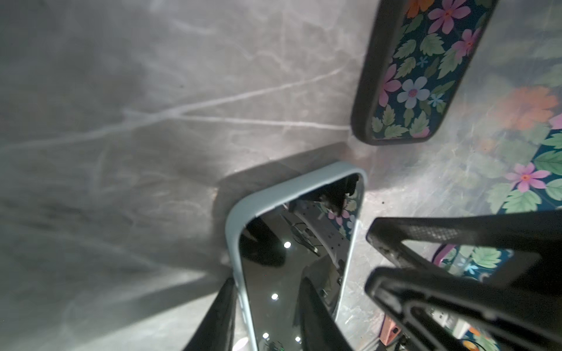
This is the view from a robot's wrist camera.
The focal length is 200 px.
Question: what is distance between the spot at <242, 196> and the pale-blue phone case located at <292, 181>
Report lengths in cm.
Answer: About 2.3 centimeters, straight-line.

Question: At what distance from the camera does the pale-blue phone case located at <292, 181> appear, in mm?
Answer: Approximately 88 millimeters.

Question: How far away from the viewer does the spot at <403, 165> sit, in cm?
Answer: Depth: 14.1 centimeters.

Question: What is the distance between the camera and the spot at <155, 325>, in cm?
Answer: The spot at <155, 325> sits about 8.6 centimeters away.

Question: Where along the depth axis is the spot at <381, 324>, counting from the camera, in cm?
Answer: 30.6 centimeters or so.

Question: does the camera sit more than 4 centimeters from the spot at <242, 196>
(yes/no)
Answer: yes

